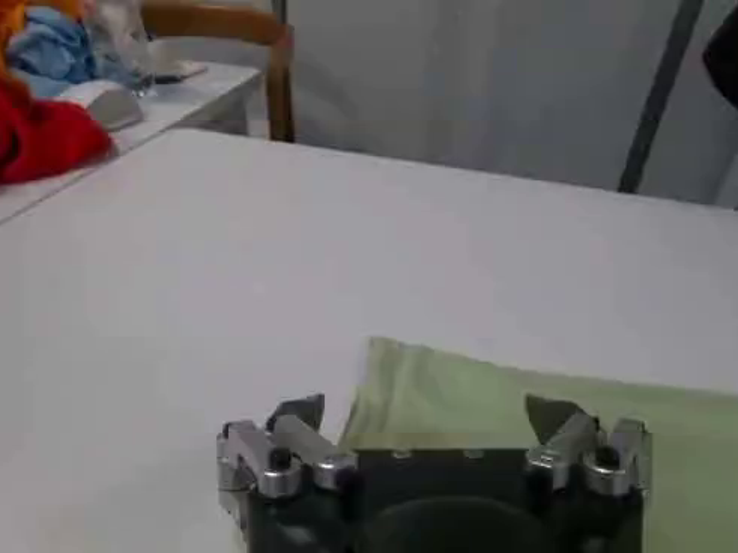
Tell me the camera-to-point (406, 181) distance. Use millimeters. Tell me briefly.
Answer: About 490mm from the camera.
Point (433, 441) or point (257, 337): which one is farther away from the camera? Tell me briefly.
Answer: That's point (257, 337).
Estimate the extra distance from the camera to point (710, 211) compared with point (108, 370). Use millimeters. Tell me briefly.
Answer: Around 194mm deeper.
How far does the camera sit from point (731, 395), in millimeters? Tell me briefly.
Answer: It's roughly 273mm from the lens.
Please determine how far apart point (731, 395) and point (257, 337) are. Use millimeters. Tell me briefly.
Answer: roughly 280mm
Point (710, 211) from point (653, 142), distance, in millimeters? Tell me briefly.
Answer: I get 1337mm.
